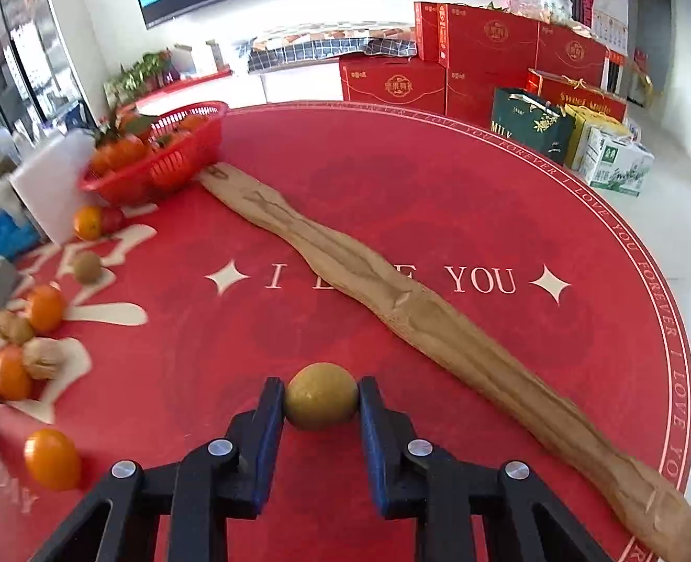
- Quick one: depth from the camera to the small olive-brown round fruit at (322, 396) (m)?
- The small olive-brown round fruit at (322, 396) sits about 0.100 m away.
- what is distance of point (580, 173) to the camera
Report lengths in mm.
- 966 mm.
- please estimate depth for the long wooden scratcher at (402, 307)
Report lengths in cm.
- The depth is 14.7 cm.
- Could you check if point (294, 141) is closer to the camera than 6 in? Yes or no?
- no
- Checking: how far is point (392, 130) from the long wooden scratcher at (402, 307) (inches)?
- Roughly 8.6 in.
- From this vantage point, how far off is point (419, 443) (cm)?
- The camera is 7.7 cm from point (419, 443).
